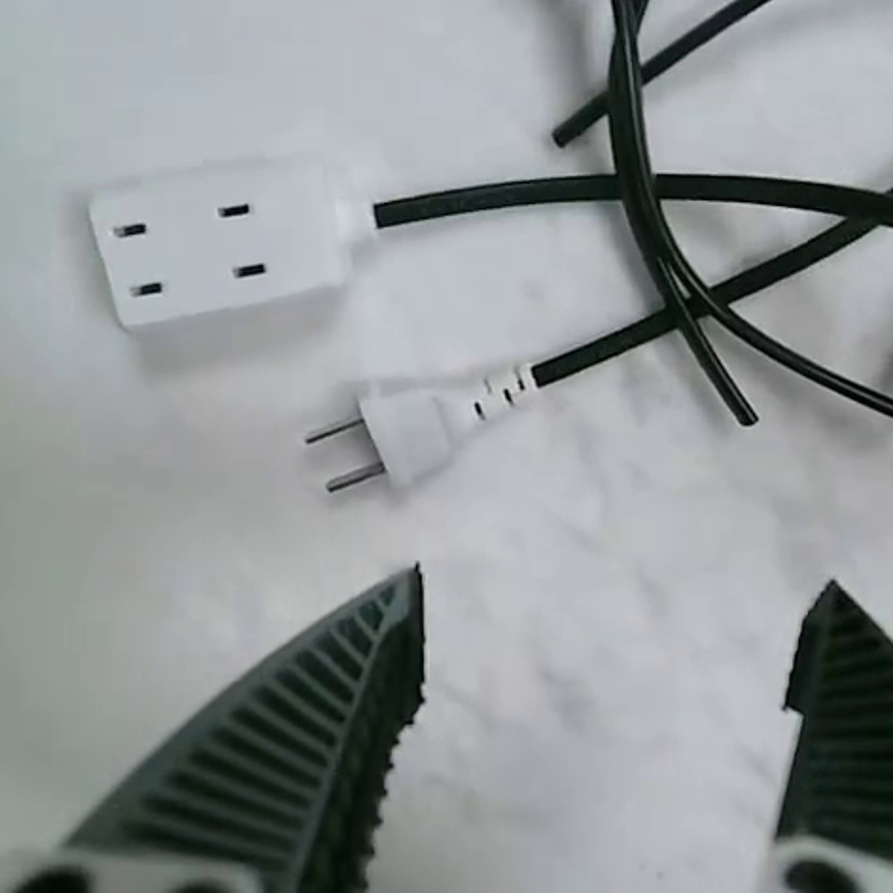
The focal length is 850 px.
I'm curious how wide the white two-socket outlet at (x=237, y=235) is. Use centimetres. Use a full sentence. To fit around the white two-socket outlet at (x=237, y=235), the fingers should spread 2.7 centimetres.
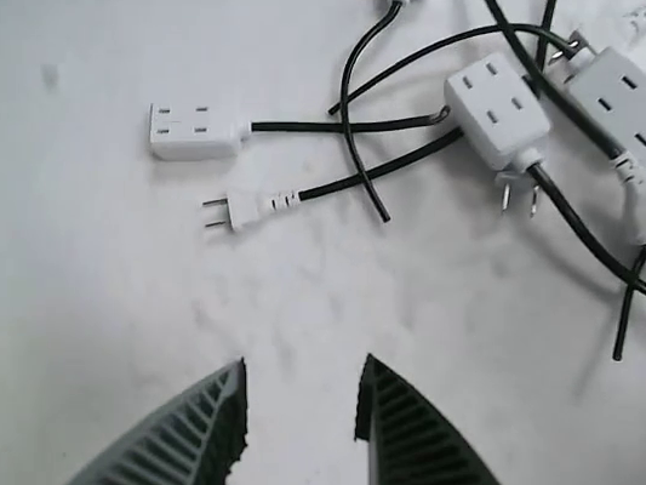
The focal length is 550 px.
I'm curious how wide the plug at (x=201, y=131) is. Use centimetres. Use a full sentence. To fit around the plug at (x=201, y=131), the fingers should spread 3.0 centimetres.
